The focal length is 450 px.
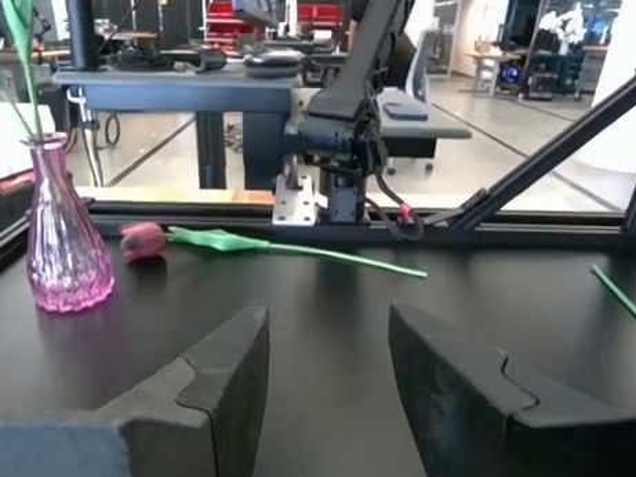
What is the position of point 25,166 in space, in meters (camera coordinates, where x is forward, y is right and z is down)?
(2.512, -1.724, -0.427)

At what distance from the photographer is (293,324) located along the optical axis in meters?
0.37

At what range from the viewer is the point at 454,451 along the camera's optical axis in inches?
2.93

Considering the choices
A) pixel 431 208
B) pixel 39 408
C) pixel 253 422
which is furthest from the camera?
pixel 431 208

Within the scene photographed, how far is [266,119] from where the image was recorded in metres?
0.84

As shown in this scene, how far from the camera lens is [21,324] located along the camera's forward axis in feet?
1.14

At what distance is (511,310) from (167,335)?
11.72 inches

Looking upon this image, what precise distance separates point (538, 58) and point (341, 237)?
5.92 metres

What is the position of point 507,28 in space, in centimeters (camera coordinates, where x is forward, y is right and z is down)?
(529.6, 218.0, -244.1)

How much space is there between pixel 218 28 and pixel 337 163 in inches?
197.54

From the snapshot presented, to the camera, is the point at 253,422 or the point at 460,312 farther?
the point at 460,312

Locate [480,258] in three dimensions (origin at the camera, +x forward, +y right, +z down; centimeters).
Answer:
(49.7, 17.6, 2.2)

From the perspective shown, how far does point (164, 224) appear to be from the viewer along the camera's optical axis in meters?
0.51

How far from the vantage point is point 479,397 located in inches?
2.60

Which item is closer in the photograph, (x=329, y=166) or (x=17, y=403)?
(x=17, y=403)

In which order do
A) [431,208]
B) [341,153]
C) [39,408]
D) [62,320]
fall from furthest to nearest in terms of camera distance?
[431,208], [341,153], [62,320], [39,408]

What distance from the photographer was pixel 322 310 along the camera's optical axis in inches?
15.35

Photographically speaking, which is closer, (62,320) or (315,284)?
(62,320)

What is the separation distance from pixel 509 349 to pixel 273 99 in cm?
59.9

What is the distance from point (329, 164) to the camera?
19.87 inches

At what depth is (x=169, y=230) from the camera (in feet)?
1.65

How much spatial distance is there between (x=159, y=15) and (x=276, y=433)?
5.29m

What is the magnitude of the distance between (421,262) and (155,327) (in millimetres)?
275
